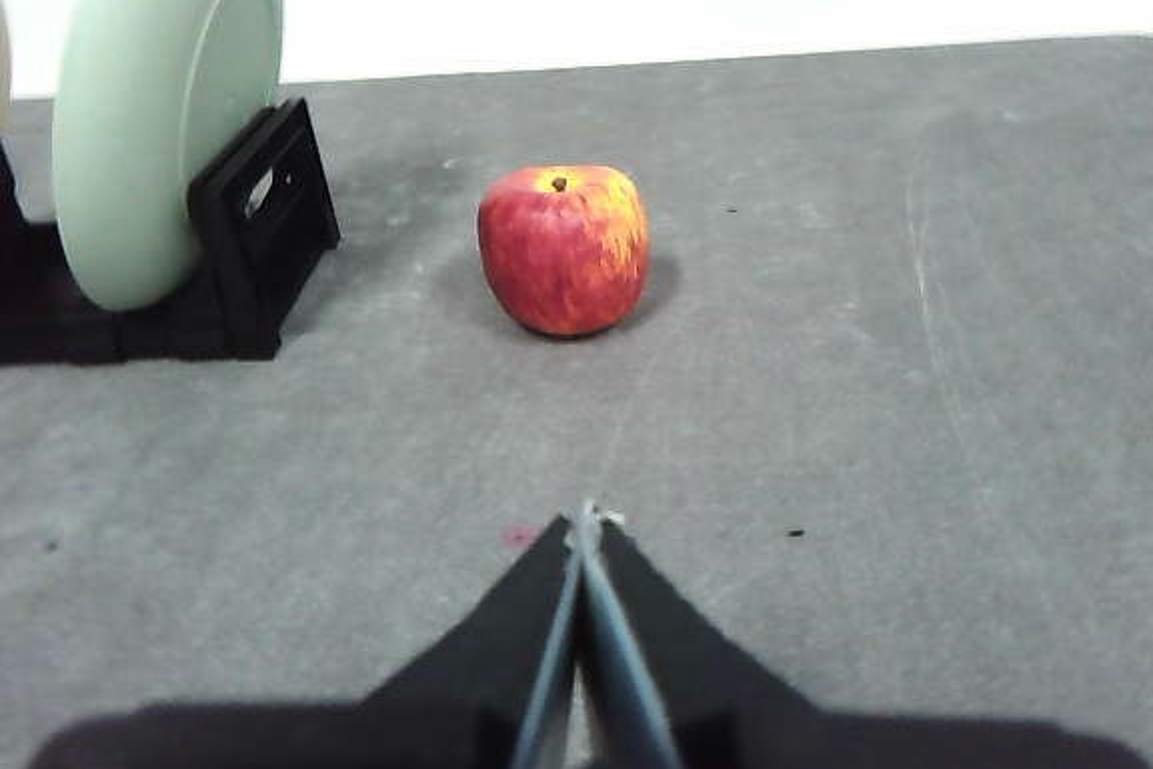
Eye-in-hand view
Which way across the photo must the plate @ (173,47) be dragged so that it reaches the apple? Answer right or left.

right

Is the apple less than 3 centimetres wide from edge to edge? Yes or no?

No.

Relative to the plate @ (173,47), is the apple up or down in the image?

down

